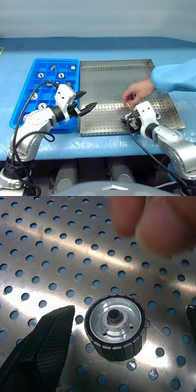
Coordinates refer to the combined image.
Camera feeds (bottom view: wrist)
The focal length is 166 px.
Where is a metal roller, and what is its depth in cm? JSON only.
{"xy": [115, 333], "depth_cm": 9.2}
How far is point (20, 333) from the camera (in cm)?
11.7
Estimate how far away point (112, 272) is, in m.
0.138
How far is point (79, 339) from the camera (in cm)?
11.3
